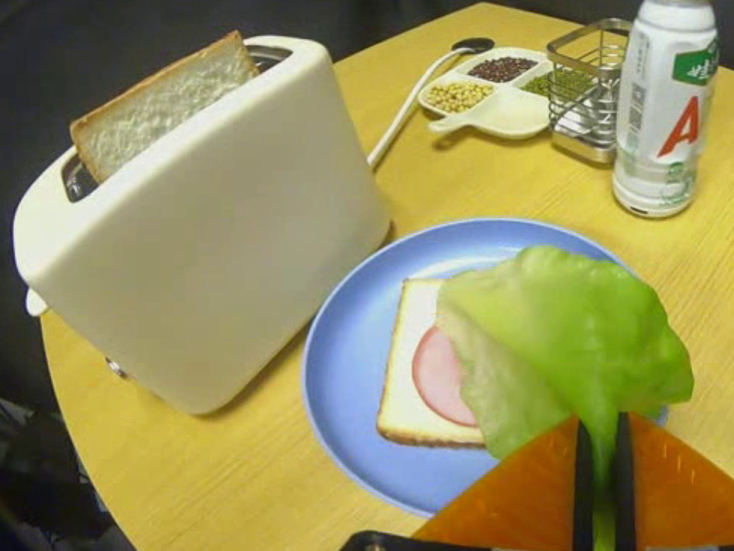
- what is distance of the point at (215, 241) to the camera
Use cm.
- 29 centimetres
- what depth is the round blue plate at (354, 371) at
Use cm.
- 32 centimetres
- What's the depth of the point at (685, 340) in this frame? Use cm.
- 25 centimetres
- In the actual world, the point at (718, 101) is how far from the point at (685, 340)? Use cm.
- 37 centimetres
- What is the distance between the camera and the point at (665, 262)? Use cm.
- 29 centimetres
